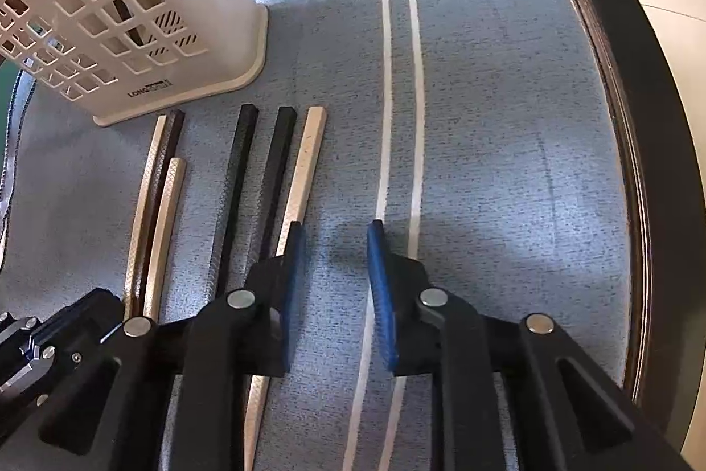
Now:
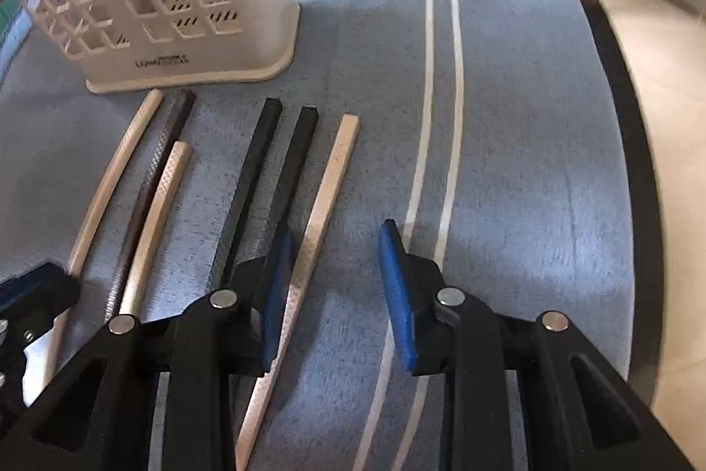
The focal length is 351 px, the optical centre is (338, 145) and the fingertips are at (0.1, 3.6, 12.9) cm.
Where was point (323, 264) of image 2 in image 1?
[305, 250]
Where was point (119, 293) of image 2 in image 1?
[139, 299]
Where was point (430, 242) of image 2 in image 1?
[404, 220]
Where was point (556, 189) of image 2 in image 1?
[528, 150]
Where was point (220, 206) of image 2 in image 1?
[213, 210]
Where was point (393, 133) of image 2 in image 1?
[358, 117]
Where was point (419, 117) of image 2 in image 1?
[381, 97]
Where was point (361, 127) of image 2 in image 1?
[328, 116]
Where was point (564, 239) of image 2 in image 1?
[542, 202]
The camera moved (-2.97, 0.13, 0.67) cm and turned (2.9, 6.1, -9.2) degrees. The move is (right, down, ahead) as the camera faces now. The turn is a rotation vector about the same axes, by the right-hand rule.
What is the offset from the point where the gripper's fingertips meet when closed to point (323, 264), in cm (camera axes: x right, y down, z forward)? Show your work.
Same point in image 1: (305, 250)
Lens distortion: small
Without the rotation = (305, 250) rotated by (-2.9, -6.1, 9.2) degrees = (248, 262)
Disparity in x = 248 - 323 = -75 px
Pixels from centre = 248 - 338 = -90 px
Depth = (focal length · move right - pixels from centre · move ahead) / disparity = (351 · (-2.97) - (-90) · 0.67) / (-75) = (-1042.47 - (-60.3)) / (-75) = -982.17 / (-75) = 13.1 cm
Right of the camera ≈ -0.6 cm
Down from the camera ≈ 4.6 cm
From the fingertips = (right, down, depth) - fingertips = (-0.6, 4.6, 13.1) - (0.1, 3.6, 12.9) = (-0.7, 1.0, 0.2) cm
Between the fingers? yes
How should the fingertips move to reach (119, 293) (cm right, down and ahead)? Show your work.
Same point in image 1: (139, 299)
Lens distortion: too large to triangulate
Depth ≈ 12.2 cm
Right of the camera ≈ -9.6 cm
Down from the camera ≈ 6.5 cm
From the fingertips = (right, down, depth) - fingertips = (-9.6, 6.5, 12.2) - (0.1, 3.6, 12.9) = (-9.7, 2.9, -0.7) cm
Between the fingers? no
